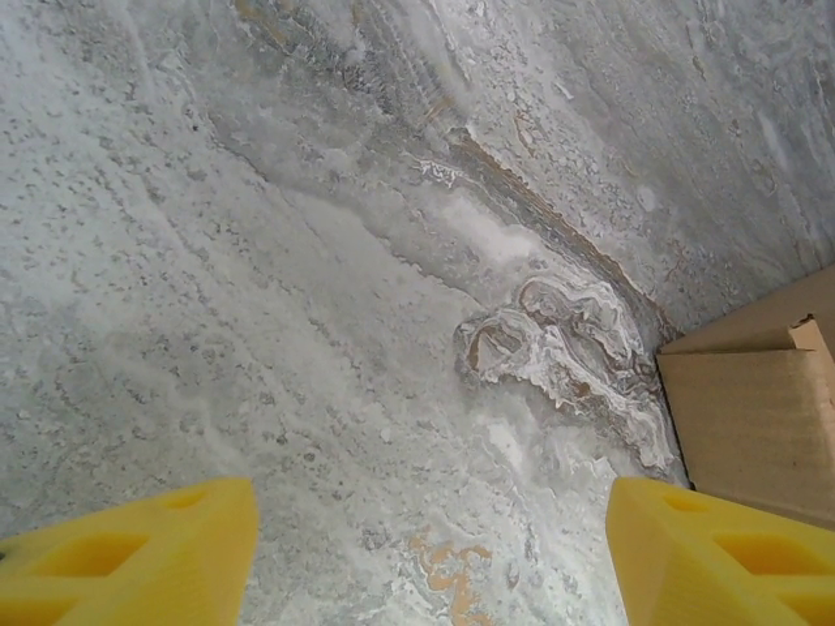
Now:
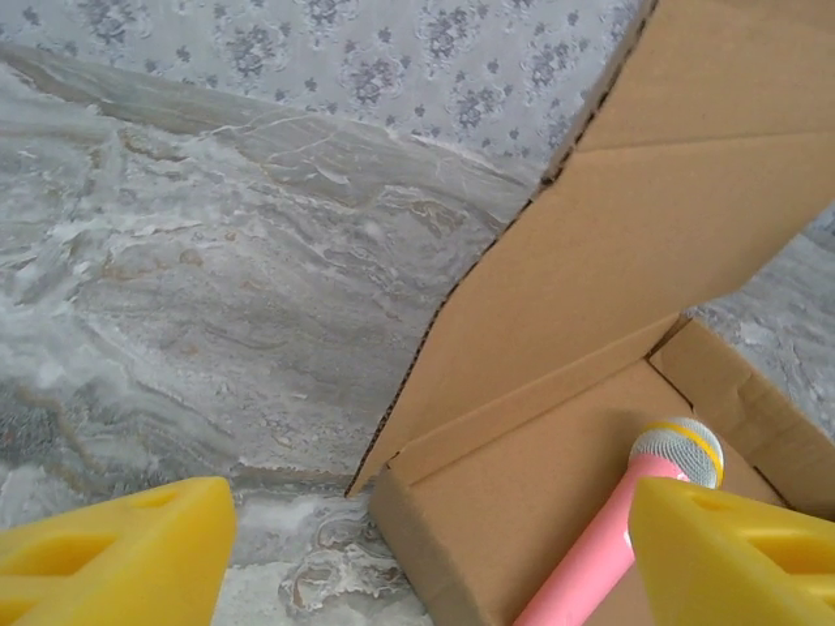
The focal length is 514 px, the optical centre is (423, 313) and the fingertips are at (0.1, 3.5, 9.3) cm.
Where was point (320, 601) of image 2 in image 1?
[496, 375]
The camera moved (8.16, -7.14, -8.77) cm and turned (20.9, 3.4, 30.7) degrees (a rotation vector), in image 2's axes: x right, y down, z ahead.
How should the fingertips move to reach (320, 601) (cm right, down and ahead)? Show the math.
Match in image 1: (496, 375)
Lens distortion: small
With the camera's turn undone = (496, 375) rotated by (-20.9, -3.4, -30.7) degrees = (548, 527)
Shift in x = 548 - 320 = 228 px
Pixels from centre = 548 - 423 = 125 px
Depth = (focal length * move right - pixels from centre * move ahead) / shift = (514 * 8.16 - 125 * (-8.77)) / 228 = (4194.24 - (-1096.25)) / 228 = 5290.49 / 228 = 23.2 cm
Right of the camera ≈ -4.7 cm
Down from the camera ≈ 13.2 cm
From the fingertips = (right, down, depth) - fingertips = (-4.7, 13.2, 23.2) - (0.1, 3.5, 9.3) = (-4.8, 9.7, 13.9) cm
Between the fingers? no
